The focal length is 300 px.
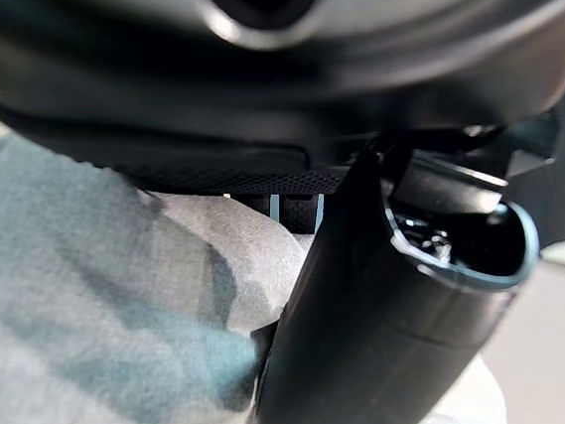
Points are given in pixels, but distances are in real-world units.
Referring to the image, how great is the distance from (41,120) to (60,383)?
0.05 metres

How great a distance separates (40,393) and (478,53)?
97 millimetres

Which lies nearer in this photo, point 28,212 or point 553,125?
point 553,125

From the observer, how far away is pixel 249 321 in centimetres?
8.6

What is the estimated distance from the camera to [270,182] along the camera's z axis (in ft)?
0.28

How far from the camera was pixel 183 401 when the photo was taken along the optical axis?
71 millimetres

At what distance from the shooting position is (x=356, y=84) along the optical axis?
1.84 inches

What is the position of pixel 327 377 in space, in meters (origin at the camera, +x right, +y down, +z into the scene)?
(0.010, 0.036, 0.063)

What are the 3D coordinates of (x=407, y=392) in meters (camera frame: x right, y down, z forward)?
(0.025, 0.036, 0.058)

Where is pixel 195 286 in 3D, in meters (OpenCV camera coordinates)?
(-0.025, 0.021, 0.085)

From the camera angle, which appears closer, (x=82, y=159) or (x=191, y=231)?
(x=82, y=159)

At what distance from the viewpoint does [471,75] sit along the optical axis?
4.5 centimetres

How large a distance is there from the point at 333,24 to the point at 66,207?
8.5 centimetres

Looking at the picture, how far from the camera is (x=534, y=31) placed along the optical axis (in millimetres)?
41

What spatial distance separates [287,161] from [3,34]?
0.154ft

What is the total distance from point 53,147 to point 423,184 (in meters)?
0.07

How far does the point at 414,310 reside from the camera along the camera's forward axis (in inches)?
2.00

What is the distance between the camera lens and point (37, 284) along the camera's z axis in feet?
0.24

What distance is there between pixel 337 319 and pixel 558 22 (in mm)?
56

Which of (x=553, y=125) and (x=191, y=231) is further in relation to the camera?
(x=191, y=231)

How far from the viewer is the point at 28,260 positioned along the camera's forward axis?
75mm
